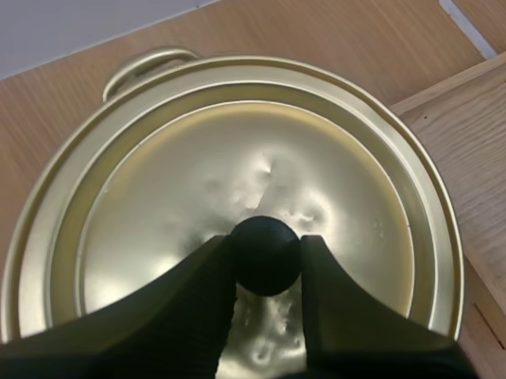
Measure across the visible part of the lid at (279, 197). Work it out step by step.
True size ≈ 16.4 cm
Edges: (30, 198), (447, 197)
Size in the image = √((447 - 30)² + (198 - 197)²) = 417 px
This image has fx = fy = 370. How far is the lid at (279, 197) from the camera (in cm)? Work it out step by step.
Depth = focal length × true size / size in the image = 370 × 16.4 / 417 = 14.6 cm
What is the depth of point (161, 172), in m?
0.143
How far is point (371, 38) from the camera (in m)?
0.291
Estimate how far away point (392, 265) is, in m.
0.156
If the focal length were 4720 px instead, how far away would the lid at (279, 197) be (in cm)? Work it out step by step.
Depth = focal length × true size / size in the image = 4720 × 16.4 / 417 = 185.6 cm
